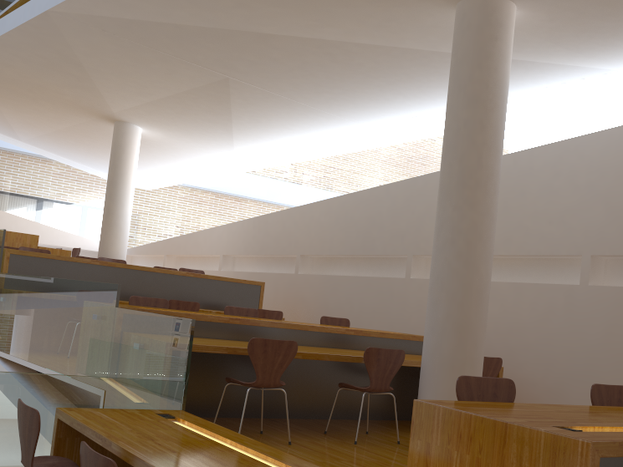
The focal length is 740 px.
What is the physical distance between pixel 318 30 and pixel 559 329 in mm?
3396

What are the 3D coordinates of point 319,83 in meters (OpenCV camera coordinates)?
(0.08, -1.61, 8.02)

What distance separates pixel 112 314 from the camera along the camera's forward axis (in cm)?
528

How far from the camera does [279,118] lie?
31.2 feet

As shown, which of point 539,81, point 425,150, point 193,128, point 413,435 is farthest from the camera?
point 193,128

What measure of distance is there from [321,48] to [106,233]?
539 cm

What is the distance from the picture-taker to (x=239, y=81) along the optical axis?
8352 mm

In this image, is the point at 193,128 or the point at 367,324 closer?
the point at 367,324

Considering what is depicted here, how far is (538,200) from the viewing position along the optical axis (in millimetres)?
7061

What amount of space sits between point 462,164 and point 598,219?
6.20 feet

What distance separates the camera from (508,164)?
742 centimetres

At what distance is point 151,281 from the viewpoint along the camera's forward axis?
8.43m

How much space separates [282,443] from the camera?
16.1 feet

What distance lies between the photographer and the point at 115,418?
3.80m

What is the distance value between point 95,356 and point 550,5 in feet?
13.6

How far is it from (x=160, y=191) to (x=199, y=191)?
1.71m

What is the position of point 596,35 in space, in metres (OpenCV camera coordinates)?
(2.18, -1.52, 5.89)

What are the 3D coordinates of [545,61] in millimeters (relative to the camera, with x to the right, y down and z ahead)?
(2019, -1486, 6606)

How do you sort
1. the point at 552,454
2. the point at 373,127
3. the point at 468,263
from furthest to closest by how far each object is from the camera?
the point at 373,127 > the point at 468,263 > the point at 552,454

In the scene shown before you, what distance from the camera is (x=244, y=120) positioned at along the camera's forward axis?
388 inches

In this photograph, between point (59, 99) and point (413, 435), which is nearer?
point (413, 435)

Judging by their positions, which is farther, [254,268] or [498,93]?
[254,268]

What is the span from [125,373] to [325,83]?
419cm
